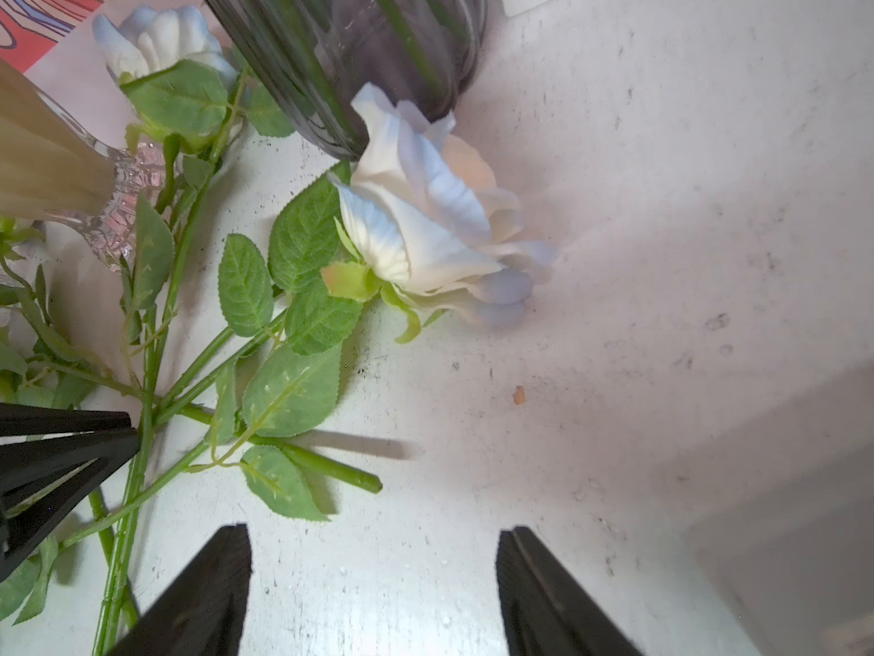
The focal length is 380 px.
Looking down the gripper's axis, the fingertips are behind the white roses near column 419, row 226 by 5.5 cm.
In image space, the end effector points at the white roses near column 419, row 226 after moving up.
